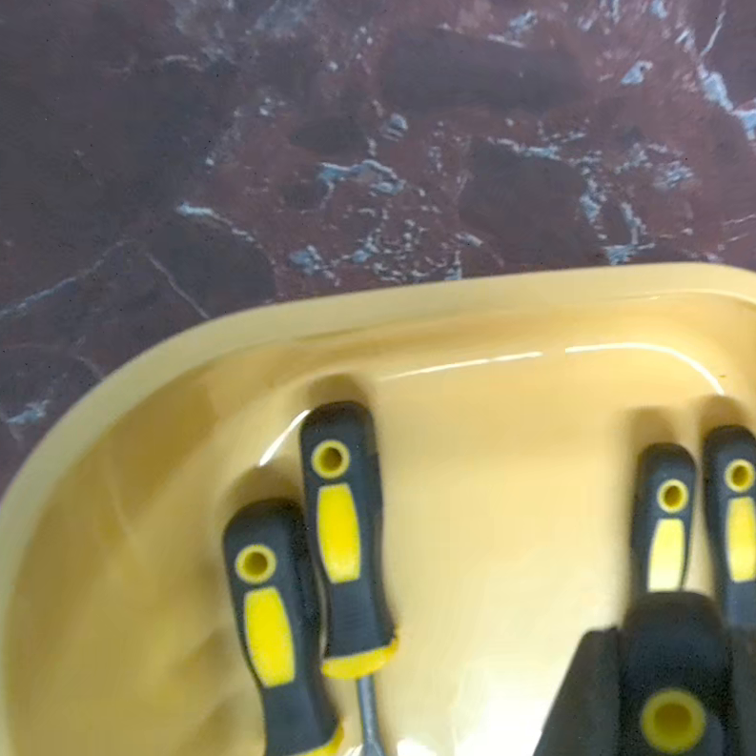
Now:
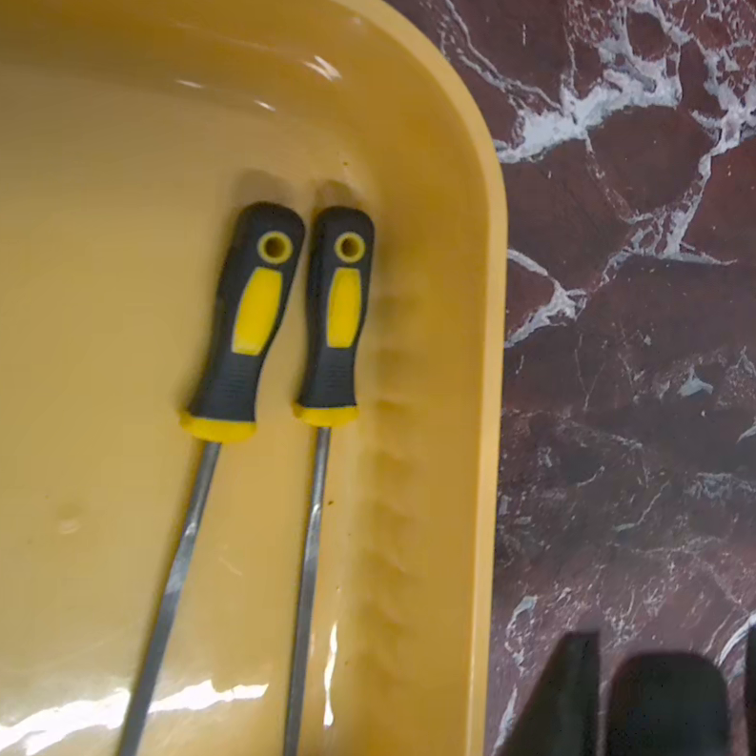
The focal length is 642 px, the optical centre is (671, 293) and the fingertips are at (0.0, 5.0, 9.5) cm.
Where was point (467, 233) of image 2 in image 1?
out of view
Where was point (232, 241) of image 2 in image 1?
[635, 489]
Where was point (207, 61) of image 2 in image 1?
[587, 326]
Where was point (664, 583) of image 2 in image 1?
out of view
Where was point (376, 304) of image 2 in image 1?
out of view
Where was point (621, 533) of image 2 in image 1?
out of view
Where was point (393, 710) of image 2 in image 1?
out of view
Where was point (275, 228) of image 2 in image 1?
[670, 476]
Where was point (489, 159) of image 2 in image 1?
out of view
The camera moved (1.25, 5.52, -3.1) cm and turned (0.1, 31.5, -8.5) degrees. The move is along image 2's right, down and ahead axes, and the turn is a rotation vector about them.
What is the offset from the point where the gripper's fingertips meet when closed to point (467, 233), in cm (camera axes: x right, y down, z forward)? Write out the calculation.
In image 1: out of view, so can't triangulate
Depth ≈ 17.3 cm
Right of the camera = (x - centre x) × depth / focal length = (467 - 671) × 17.3 / 642 = -5.5 cm
Down from the camera = (y - centre y) × depth / focal length = (233 - 293) × 17.3 / 642 = -1.6 cm
Offset = (right, down, depth) - fingertips = (-5.5, -1.6, 17.3) - (0.0, 5.0, 9.5) = (-5.5, -6.6, 7.8) cm
Is that point where the fingertips would close? no
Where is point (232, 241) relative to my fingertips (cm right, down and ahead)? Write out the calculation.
In image 1: (635, 489)
Lens distortion: small
Corrected for the turn = (635, 489) rotated by (-0.1, -31.5, 8.5) degrees = (188, 496)
Shift in y = 496 - 241 = 255 px
Pixels from centre = 496 - 293 = 203 px
Depth = (focal length × move down - pixels from centre × move ahead) / shift = (642 × 5.52 - 203 × (-3.1)) / 255 = (3543.84 - (-629.3)) / 255 = 4173.14 / 255 = 16.4 cm
Right of the camera = (x - centre x) × depth / focal length = (232 - 671) × 16.4 / 642 = -11.2 cm
Down from the camera = (y - centre y) × depth / focal length = (241 - 293) × 16.4 / 642 = -1.3 cm
Offset = (right, down, depth) - fingertips = (-11.2, -1.3, 16.4) - (0.0, 5.0, 9.5) = (-11.2, -6.3, 6.9) cm
Is that point where the fingertips would close? no
